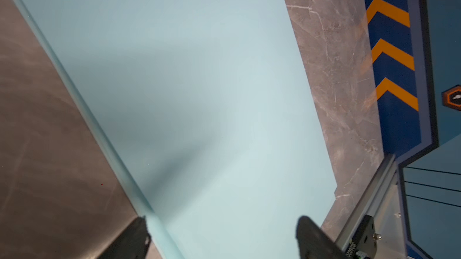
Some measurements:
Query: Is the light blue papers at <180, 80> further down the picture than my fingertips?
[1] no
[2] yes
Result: 1
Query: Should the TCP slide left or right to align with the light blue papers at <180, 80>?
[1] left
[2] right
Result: 1
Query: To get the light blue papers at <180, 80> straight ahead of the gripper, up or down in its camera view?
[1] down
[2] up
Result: 2
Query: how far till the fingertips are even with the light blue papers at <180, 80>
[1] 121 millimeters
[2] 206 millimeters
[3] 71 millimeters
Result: 3
